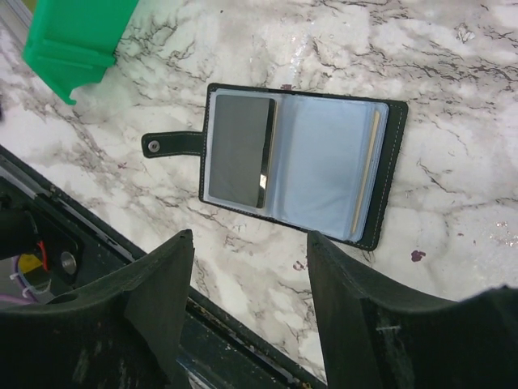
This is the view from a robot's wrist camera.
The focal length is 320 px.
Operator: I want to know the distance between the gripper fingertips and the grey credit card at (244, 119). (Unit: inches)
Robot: 5
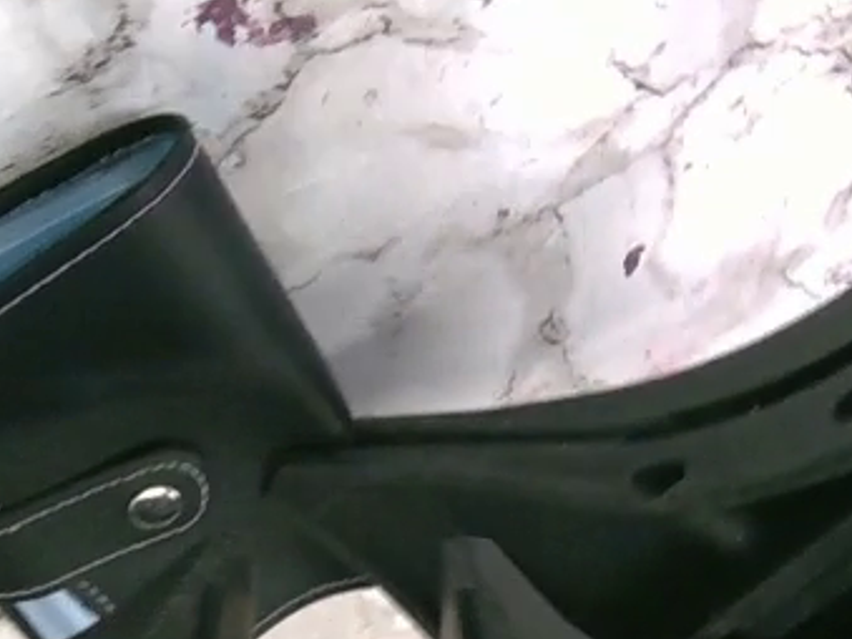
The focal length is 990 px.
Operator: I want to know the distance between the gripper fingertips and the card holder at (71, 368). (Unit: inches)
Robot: 2
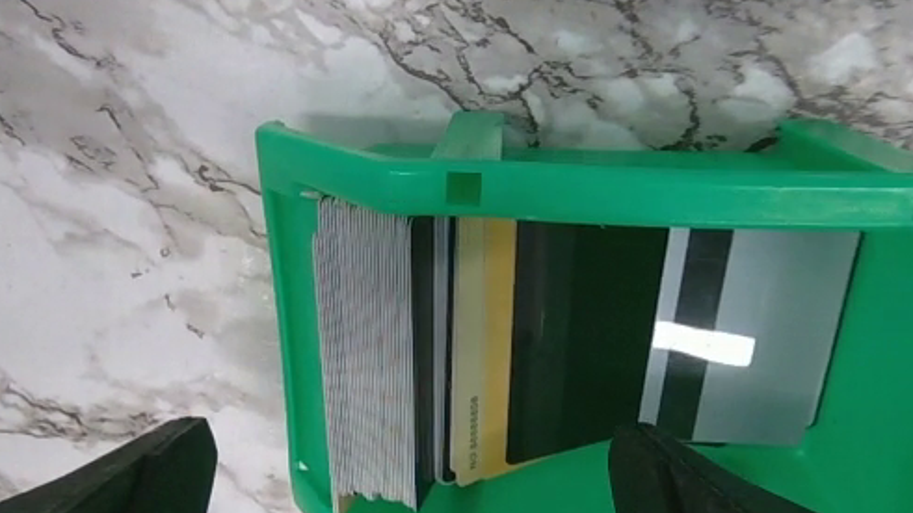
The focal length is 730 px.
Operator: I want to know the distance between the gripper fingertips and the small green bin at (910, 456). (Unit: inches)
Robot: 5
